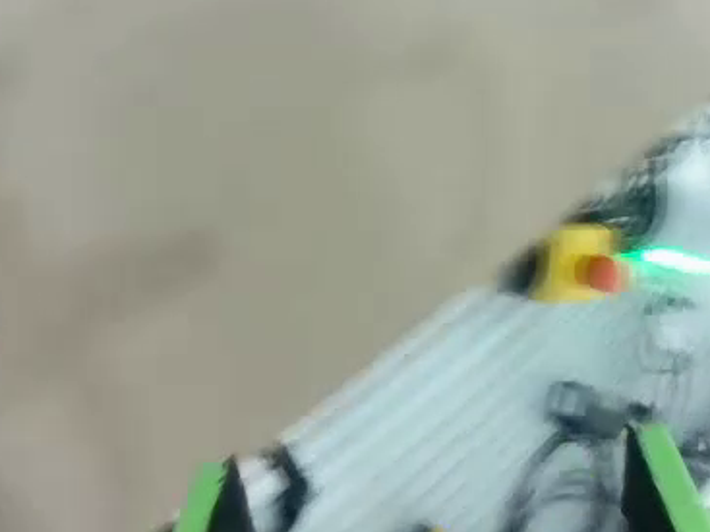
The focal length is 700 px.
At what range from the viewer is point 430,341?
2.113 ft

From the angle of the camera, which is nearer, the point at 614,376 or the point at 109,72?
the point at 109,72

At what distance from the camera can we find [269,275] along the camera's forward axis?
0.39 metres

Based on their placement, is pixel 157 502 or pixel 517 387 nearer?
pixel 157 502

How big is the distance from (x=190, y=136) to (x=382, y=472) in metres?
0.41

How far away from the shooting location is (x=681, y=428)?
943 mm

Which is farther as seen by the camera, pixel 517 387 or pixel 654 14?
pixel 517 387

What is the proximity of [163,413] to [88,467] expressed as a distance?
52mm

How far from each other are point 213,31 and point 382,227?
155mm

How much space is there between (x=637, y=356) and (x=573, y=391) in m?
0.15

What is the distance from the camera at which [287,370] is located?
40.7cm

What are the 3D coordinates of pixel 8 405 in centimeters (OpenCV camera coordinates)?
(-17.5, 6.9, 32.0)

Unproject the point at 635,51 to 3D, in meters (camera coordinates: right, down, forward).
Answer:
(0.229, -0.179, 0.526)

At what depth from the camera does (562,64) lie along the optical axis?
483 millimetres

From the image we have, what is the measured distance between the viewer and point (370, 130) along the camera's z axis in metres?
0.41

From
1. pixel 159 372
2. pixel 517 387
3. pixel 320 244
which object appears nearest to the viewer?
pixel 159 372

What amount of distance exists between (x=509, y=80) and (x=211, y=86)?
0.21 m

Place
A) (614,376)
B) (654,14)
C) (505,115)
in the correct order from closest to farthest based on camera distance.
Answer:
(505,115) < (654,14) < (614,376)

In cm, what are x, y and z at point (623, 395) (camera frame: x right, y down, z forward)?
(34.1, 16.7, 83.5)

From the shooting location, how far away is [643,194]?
763mm

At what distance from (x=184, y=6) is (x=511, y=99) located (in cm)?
23.5

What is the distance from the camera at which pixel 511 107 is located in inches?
18.26

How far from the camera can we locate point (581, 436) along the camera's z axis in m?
0.79
